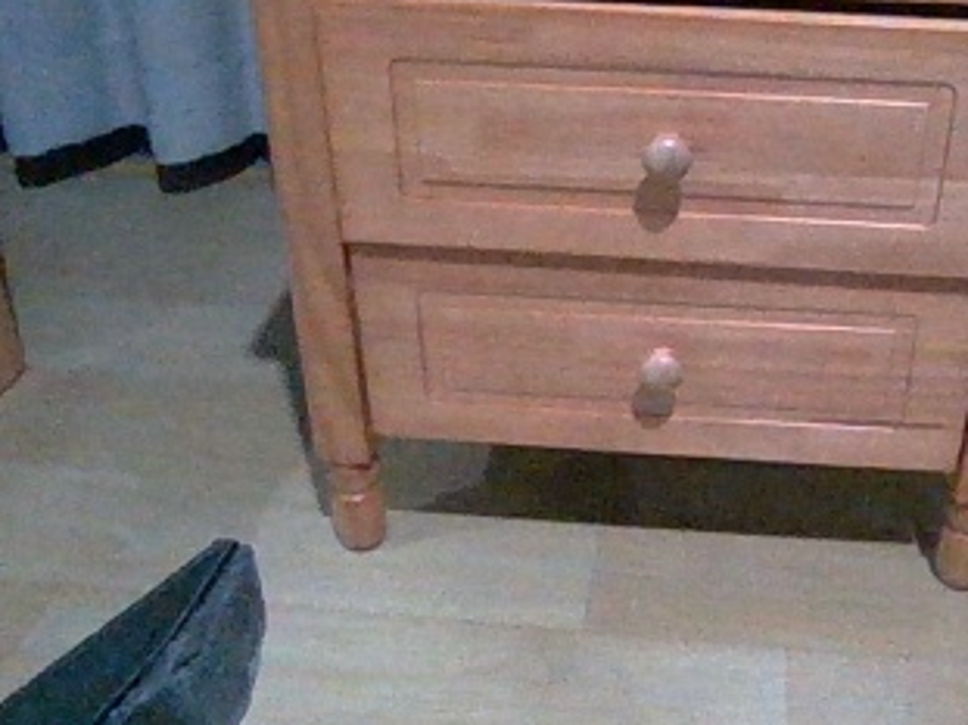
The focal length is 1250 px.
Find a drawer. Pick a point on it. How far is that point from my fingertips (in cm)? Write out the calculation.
Where the fingertips would meet: pixel (749, 596), depth ≈ 10.2 cm
Drawer: pixel (851, 144), depth ≈ 63.0 cm
Ahead = object depth - fingertip depth = 63.0 - 10.2 = 52.8 cm
Right of the fingertips ≈ 9.8 cm
Down from the fingertips ≈ -11.8 cm
Straight-line distance = √(ahead² + right² + down²) = √(52.8² + 9.8² + (-11.8)²) = 55.0 cm
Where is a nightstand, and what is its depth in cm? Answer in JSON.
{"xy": [686, 66], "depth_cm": 61.8}
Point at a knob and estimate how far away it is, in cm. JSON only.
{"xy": [664, 160], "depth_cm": 63.7}
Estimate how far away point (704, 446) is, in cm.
73.7
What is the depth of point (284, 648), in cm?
77.4
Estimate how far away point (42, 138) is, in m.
1.163
